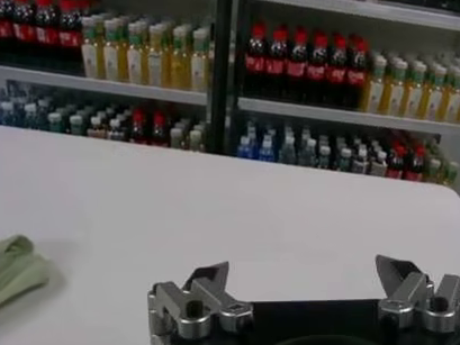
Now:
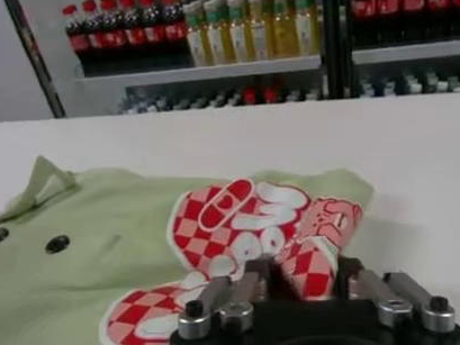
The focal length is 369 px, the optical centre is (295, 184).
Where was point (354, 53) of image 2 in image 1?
[240, 99]
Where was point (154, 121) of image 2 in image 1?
[5, 137]
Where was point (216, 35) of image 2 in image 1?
[112, 53]
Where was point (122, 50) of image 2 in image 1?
[5, 41]
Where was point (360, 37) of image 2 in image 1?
[248, 87]
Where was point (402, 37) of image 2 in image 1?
[283, 95]
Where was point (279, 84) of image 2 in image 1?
[171, 109]
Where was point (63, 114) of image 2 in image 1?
out of view
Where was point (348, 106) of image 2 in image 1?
[184, 157]
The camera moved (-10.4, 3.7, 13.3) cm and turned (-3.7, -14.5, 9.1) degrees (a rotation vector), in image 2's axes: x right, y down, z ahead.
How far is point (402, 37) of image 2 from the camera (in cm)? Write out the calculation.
Same point in image 1: (283, 95)
Lens distortion: small
With the camera's turn undone = (283, 95) rotated by (3.7, 14.5, -9.1) degrees = (361, 63)
Disparity in x = 361 − 402 = -41 px
Pixels from centre = 361 − 295 = 66 px
Depth = (focal length × move right − pixels from centre × move ahead) / disparity = (369 × (-10.4) − 66 × 13.3) / (-41) = (-3837.6 − 877.8) / (-41) = -4715.4 / (-41) = 115.0 cm
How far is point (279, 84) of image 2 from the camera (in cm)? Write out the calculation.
Same point in image 1: (171, 109)
Lens distortion: small
With the camera's turn undone = (171, 109) rotated by (3.7, 14.5, -9.1) degrees = (256, 101)
Disparity in x = 256 − 279 = -23 px
Pixels from centre = 256 − 295 = -39 px
Depth = (focal length × move right − pixels from centre × move ahead) / disparity = (369 × (-10.4) − (-39) × 13.3) / (-23) = (-3837.6 − (-518.7)) / (-23) = -3318.9 / (-23) = 144.3 cm
